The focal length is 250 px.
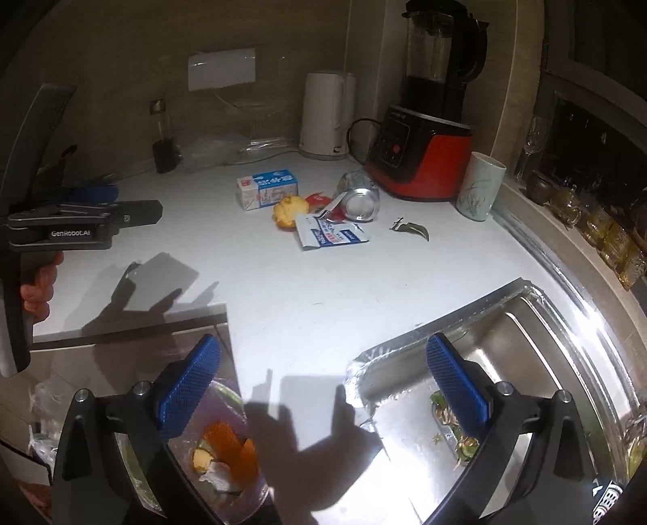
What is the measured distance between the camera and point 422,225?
43.7 cm

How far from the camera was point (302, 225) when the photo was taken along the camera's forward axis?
37.1 centimetres

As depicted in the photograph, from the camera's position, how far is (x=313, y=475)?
154 millimetres

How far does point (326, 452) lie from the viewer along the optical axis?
0.170 metres

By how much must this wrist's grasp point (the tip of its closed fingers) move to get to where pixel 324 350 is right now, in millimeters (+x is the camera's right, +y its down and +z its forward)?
(0, 51, 118)

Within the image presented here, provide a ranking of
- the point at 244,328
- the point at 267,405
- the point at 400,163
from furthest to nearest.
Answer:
the point at 400,163
the point at 244,328
the point at 267,405

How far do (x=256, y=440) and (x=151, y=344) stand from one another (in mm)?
236

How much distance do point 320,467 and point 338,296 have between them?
19.7cm

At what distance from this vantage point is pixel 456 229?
438 millimetres

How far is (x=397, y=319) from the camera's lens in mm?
281

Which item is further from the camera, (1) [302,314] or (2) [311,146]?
(2) [311,146]

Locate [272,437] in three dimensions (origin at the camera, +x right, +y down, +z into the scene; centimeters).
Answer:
(-4.4, 15.0, 17.7)

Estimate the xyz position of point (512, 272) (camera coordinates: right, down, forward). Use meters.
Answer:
(0.346, 0.012, 0.358)

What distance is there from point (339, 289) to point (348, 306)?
0.091 feet

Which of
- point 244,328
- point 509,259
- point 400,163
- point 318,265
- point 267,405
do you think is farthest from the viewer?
point 400,163

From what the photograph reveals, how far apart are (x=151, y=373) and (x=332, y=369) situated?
33.7cm

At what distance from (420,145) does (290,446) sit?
518 millimetres

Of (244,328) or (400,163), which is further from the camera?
(400,163)

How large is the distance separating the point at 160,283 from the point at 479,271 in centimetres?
48.6

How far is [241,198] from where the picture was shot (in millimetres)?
426

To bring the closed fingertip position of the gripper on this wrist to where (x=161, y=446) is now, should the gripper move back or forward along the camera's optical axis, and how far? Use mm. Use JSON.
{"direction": "back", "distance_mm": 86}

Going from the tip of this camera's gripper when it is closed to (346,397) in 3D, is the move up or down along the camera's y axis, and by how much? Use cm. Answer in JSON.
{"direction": "down", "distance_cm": 8.8}

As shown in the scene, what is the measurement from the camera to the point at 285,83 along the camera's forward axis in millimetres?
592

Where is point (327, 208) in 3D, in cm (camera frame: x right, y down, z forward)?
(0.7, -9.1, 39.1)

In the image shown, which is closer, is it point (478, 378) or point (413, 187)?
point (478, 378)

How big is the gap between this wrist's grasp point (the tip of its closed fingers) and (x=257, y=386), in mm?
131

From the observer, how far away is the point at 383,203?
486 mm
